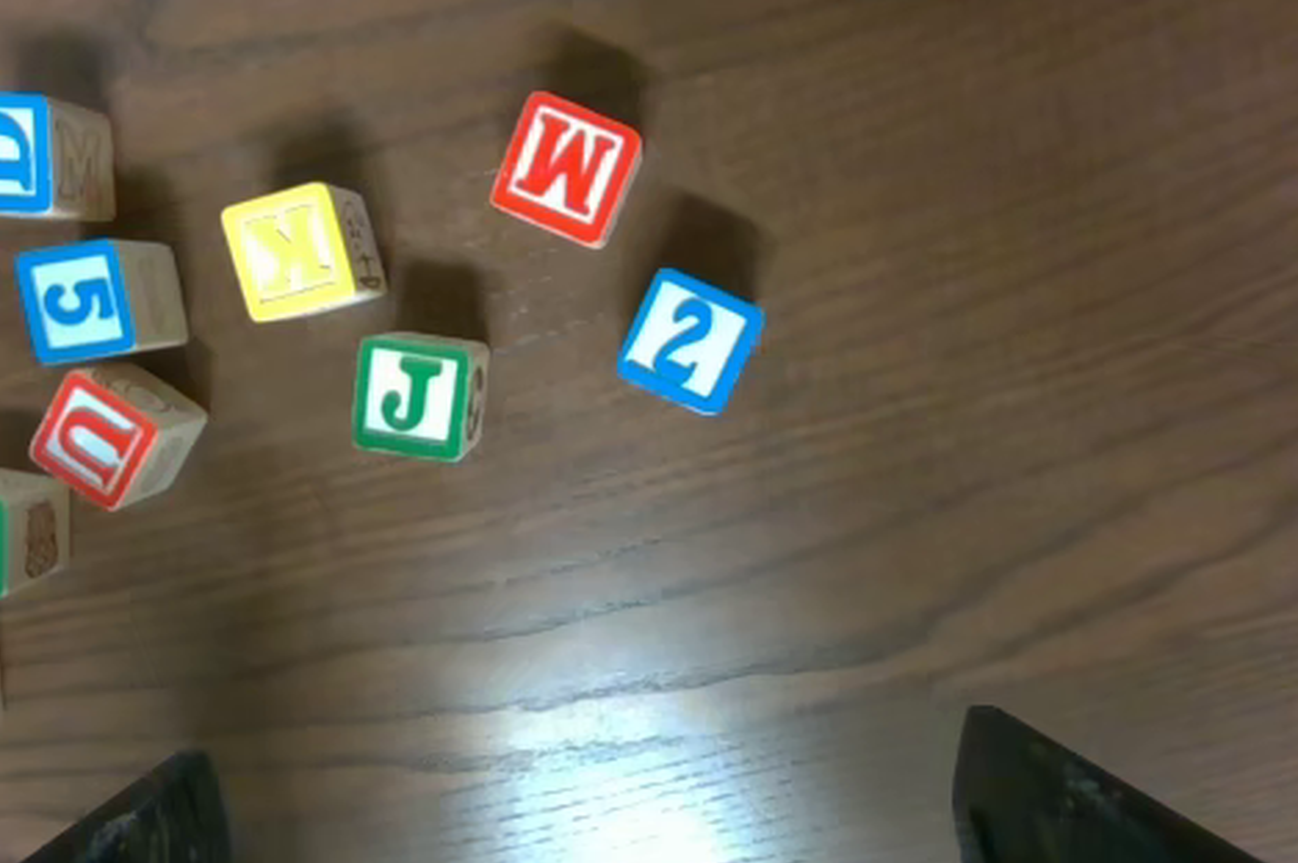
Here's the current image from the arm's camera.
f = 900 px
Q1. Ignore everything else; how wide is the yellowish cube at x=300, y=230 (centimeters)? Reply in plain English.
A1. Measured across, the yellowish cube at x=300, y=230 comes to 3.8 centimeters.

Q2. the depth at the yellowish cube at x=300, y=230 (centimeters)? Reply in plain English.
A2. The distance between the lens and the yellowish cube at x=300, y=230 is 23.2 centimeters.

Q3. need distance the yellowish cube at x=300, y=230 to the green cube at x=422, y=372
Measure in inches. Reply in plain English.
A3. As the crow flies, the yellowish cube at x=300, y=230 to the green cube at x=422, y=372 is 1.9 inches.

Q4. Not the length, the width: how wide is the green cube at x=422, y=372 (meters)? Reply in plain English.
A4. The green cube at x=422, y=372 has a width of 0.033 meters.

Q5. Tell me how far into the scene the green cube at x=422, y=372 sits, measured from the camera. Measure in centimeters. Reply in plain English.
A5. The green cube at x=422, y=372 is at a depth of 23.7 centimeters.

